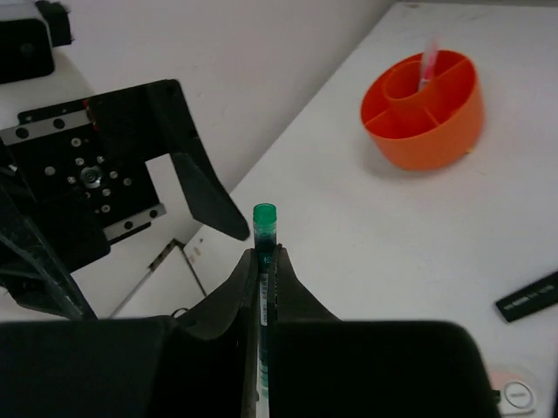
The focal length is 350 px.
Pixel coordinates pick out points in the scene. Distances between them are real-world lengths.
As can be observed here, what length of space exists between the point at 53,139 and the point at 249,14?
0.534 metres

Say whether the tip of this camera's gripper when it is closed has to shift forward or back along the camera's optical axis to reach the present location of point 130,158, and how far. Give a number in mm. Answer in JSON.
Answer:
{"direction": "forward", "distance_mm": 84}

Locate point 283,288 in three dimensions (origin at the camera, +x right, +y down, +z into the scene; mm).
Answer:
(1, 22, 96)

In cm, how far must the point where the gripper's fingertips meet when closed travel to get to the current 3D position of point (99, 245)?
13.9

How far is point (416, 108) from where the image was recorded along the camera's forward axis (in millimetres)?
424

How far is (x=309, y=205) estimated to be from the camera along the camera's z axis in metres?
0.589

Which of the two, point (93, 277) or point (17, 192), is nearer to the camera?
point (17, 192)

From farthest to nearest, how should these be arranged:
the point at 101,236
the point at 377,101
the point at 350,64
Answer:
the point at 350,64, the point at 377,101, the point at 101,236

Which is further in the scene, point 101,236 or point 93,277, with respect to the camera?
point 93,277

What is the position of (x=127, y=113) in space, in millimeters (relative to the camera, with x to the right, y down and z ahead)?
(-101, -65, 227)

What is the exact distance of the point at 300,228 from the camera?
0.578 metres

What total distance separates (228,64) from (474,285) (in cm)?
55.1

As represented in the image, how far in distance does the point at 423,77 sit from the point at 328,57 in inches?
15.02

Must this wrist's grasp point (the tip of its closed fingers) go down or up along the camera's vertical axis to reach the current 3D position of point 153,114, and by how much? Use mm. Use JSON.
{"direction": "up", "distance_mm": 86}

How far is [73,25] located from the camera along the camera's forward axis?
0.513 meters

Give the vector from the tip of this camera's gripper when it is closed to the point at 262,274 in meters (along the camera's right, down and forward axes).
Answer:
(0.000, 0.001, -0.040)

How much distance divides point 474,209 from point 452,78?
0.167 metres

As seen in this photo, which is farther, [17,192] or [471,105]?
[471,105]

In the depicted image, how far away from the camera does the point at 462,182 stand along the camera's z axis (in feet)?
1.473

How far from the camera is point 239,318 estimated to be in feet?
0.251

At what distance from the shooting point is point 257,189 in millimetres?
693

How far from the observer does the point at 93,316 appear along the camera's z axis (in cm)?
16.2

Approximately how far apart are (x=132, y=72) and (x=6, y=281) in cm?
48.7

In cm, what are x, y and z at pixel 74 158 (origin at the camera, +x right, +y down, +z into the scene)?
(-13.1, -3.3, 21.7)

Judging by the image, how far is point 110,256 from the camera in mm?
725

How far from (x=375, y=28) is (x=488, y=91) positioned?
0.328 meters

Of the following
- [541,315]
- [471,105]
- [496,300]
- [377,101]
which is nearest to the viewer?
[541,315]
